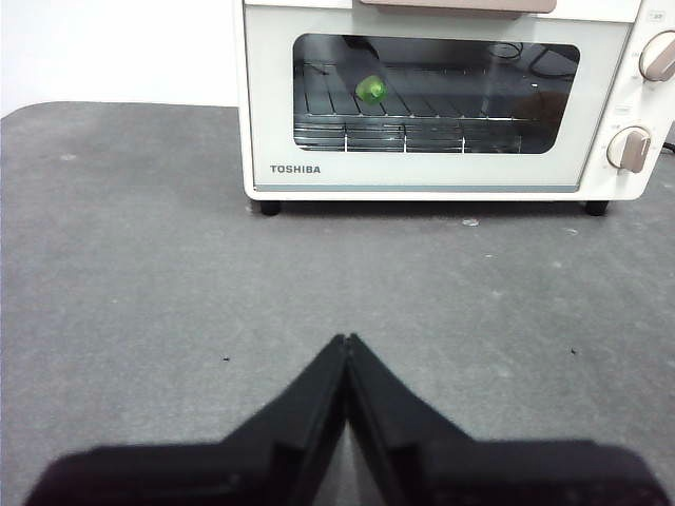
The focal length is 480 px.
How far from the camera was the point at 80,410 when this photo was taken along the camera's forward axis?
9.95 inches

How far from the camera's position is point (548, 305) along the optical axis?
347 millimetres

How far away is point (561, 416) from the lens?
26.5 centimetres

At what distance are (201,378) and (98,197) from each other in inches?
10.32

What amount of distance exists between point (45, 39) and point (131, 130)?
203 mm

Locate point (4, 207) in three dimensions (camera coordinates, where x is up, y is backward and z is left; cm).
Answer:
(4.1, -42.5, 30.2)

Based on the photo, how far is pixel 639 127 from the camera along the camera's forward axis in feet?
1.32

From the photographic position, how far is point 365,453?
0.10m

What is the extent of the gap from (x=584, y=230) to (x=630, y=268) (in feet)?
0.20

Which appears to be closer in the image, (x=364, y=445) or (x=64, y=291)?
(x=364, y=445)

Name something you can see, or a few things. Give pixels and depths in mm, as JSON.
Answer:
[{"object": "rack", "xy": [422, 132], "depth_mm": 397}]

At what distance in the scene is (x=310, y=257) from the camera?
383mm

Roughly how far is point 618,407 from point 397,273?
167mm

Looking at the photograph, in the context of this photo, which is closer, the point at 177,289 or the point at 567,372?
the point at 567,372

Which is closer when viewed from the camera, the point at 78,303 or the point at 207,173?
the point at 78,303

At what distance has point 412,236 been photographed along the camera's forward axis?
419mm

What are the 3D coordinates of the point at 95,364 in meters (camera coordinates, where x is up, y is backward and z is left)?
(-0.065, -0.280, 0.146)

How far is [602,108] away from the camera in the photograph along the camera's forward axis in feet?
1.30
